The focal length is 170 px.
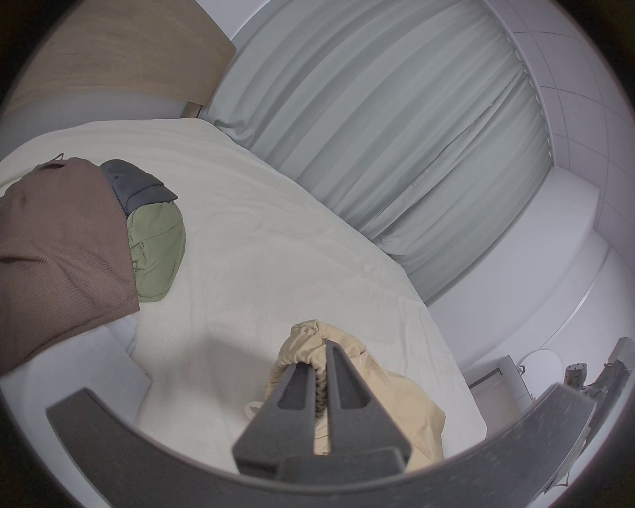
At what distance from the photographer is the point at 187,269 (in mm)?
208

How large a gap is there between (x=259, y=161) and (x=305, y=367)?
1.030 meters

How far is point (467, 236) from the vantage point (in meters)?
1.332

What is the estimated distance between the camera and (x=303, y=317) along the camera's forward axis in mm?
299

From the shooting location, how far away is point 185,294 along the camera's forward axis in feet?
0.606

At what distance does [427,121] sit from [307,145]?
828 millimetres

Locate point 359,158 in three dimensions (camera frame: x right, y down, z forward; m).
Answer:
(0.272, -0.614, 0.998)

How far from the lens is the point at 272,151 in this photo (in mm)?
950

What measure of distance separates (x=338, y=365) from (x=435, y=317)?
2.189m

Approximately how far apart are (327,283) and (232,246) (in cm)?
24.5

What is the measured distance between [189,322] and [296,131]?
1082 millimetres

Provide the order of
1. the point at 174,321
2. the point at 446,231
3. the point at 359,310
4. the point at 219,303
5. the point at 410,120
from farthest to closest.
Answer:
1. the point at 446,231
2. the point at 410,120
3. the point at 359,310
4. the point at 219,303
5. the point at 174,321

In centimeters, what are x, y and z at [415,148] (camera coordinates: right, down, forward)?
(66.4, -71.8, 94.7)

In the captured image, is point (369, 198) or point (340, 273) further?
point (369, 198)

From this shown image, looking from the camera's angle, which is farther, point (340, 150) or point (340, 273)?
point (340, 150)

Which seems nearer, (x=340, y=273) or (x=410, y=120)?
(x=340, y=273)

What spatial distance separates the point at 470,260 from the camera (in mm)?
1476

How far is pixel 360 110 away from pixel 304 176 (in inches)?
21.36

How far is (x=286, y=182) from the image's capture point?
89.6 cm

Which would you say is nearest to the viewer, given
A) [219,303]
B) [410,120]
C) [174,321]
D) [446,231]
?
[174,321]

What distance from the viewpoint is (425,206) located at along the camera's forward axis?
1.175 meters

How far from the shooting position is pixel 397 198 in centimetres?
113.2

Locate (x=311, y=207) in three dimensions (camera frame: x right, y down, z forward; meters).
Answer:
(-0.032, -0.241, 0.861)
